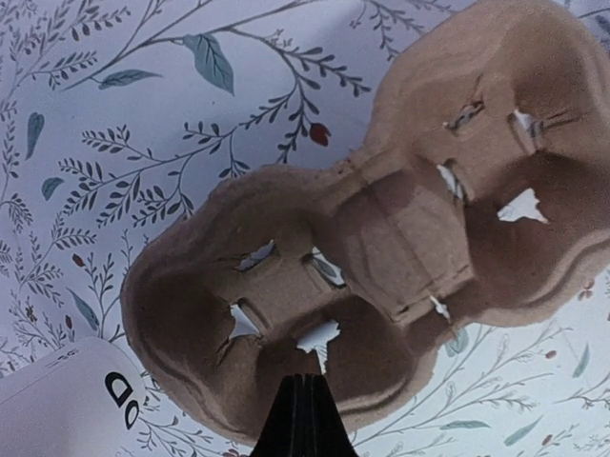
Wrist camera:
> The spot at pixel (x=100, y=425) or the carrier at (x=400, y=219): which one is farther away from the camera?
The spot at pixel (x=100, y=425)
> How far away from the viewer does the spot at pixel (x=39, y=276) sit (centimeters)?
17.0 cm
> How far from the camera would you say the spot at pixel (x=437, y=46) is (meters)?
0.081 m
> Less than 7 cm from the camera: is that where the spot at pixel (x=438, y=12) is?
No
